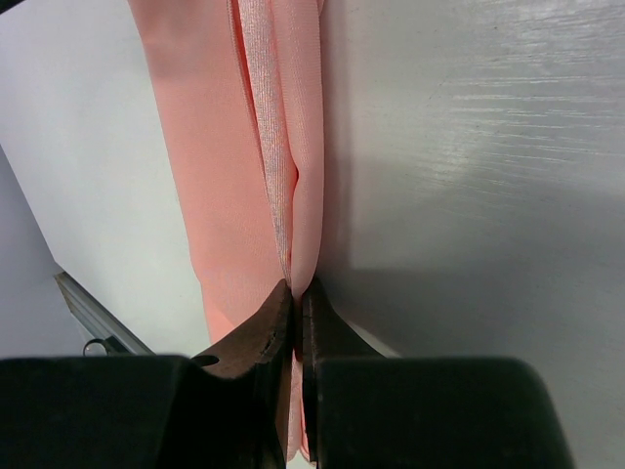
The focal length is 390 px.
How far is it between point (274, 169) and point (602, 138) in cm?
8.2

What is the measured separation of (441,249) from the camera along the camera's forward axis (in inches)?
3.97

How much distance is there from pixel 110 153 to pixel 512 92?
0.229 m

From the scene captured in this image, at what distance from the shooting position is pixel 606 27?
0.062m

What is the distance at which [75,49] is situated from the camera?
20.6 centimetres

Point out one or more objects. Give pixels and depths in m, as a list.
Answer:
- cloth (226,147): 0.143 m

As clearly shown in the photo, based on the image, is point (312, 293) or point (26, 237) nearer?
point (312, 293)

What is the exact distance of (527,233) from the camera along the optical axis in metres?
0.084

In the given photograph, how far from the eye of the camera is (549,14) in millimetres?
66

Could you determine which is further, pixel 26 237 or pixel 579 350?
pixel 26 237

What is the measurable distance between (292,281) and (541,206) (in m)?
0.078

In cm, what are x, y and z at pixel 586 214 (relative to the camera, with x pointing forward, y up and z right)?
(7.5, 0.4, 5.3)

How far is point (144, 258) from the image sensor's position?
27.5 cm

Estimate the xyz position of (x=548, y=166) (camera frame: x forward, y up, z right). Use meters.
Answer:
(0.076, 0.014, 0.046)

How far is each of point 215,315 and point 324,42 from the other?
147 millimetres

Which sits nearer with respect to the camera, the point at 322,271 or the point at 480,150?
the point at 480,150

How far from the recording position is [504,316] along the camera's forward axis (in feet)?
0.316

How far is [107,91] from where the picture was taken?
0.655 ft
